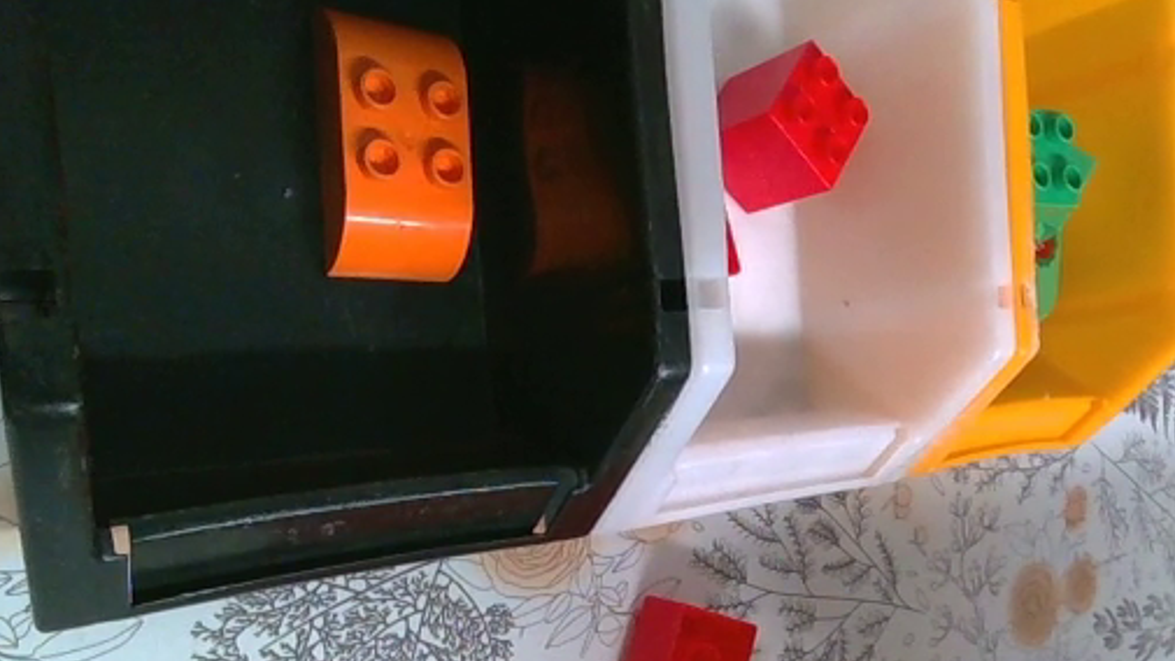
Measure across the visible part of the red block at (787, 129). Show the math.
Physical size ≈ 4.3 cm
Opposite edges: (758, 65), (817, 191)
Size in the image = √((817 − 758)² + (191 − 65)²) = 139 px
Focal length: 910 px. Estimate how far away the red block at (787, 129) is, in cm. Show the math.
Depth = focal length × physical size / size in the image = 910 × 4.3 / 139 = 28.2 cm
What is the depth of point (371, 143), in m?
0.206
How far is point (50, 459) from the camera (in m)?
0.133
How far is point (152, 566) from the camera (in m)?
0.167
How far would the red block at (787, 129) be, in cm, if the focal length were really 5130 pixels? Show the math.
Depth = focal length × physical size / size in the image = 5130 × 4.3 / 139 = 158.7 cm
